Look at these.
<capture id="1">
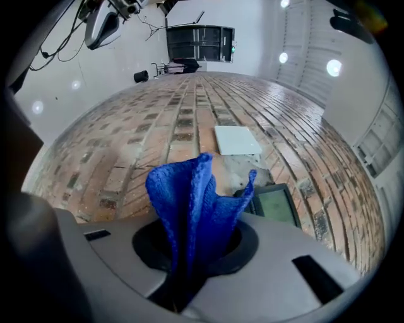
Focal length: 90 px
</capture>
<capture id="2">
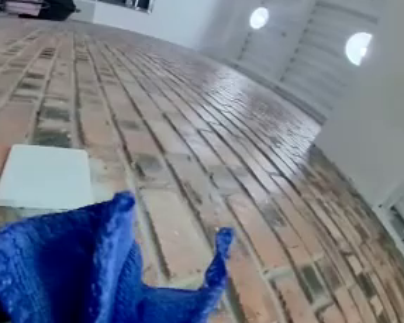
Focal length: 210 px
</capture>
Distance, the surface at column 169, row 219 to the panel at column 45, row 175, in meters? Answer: 0.135
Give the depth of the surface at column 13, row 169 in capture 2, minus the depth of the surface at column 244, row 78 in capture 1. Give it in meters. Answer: -1.129
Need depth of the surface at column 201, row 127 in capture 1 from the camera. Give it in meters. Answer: 0.241
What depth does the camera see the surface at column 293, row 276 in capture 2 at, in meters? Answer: 0.248
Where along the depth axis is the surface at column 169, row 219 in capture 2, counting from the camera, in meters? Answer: 0.216
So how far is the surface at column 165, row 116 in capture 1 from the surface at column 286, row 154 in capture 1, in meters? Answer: 0.359
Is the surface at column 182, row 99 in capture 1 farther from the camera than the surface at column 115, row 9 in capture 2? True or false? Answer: False.
